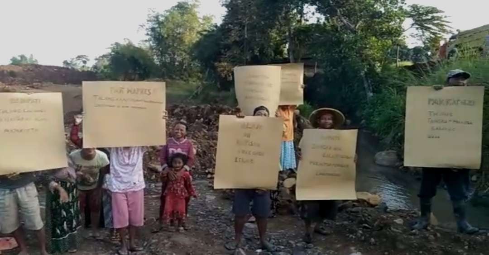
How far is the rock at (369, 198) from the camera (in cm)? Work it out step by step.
Edge pixels: (356, 195), (381, 201)
Physical size ≈ 34.1 cm
Size in the image = √((381 − 356)² + (201 − 195)²) = 26 px
Focal length ≈ 480 px
Distance from the camera = focal length × physical size ÷ size in the image = 480 × 34.1 ÷ 26 = 629.5 cm
